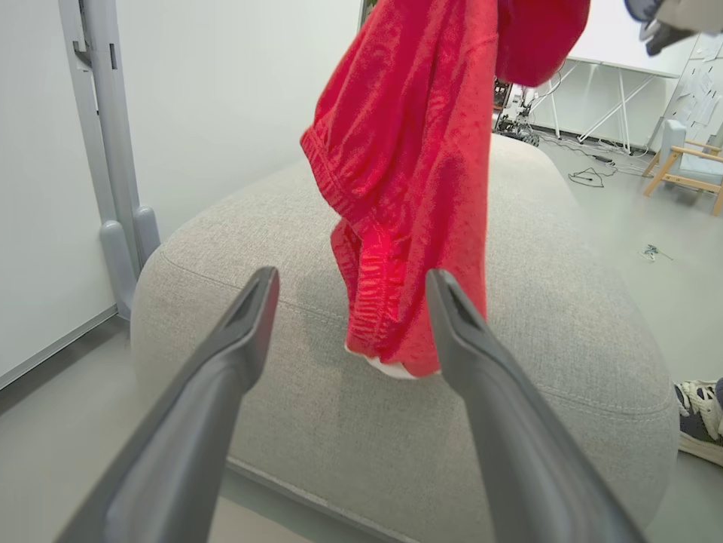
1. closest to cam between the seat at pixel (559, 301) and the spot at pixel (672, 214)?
The seat at pixel (559, 301).
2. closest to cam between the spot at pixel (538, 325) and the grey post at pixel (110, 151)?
The spot at pixel (538, 325).
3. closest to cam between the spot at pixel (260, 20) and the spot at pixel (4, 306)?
The spot at pixel (4, 306).
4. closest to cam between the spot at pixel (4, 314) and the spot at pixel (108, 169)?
The spot at pixel (4, 314).
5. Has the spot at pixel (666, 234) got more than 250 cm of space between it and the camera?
No.
